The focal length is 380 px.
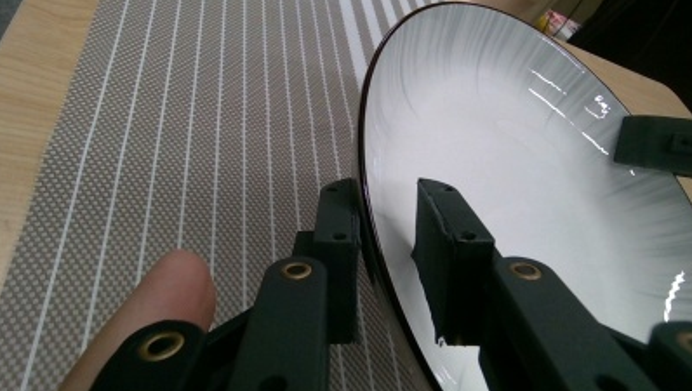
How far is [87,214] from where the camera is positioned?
0.142 metres

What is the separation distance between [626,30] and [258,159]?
59.87 inches

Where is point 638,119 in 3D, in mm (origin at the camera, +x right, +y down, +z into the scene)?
(135, -35, 169)

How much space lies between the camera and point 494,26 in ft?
0.536

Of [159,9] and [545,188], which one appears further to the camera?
[159,9]

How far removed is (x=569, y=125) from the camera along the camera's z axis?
18.4 cm

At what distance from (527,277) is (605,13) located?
168.7 centimetres

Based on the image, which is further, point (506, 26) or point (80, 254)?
point (506, 26)

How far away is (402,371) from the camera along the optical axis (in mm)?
161

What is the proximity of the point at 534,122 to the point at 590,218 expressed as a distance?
0.054m

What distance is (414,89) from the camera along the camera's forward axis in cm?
15.0

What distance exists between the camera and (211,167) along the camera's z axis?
17.4 centimetres

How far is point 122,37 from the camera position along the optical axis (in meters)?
0.191

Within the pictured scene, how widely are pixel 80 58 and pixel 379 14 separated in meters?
0.228

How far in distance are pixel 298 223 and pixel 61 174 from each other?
9.4 centimetres

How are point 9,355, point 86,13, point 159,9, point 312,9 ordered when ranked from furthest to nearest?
point 312,9
point 159,9
point 86,13
point 9,355

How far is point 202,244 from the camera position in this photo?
15.4 cm

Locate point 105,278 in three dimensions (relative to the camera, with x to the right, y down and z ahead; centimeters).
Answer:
(-8.5, 2.9, 13.4)

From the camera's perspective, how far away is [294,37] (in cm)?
25.1

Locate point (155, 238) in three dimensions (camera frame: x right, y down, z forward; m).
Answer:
(-0.074, 0.017, 0.147)

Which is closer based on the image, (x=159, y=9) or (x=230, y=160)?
(x=230, y=160)

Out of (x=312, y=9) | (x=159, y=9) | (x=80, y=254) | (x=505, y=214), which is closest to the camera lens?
(x=80, y=254)

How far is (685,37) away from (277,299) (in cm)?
144.8
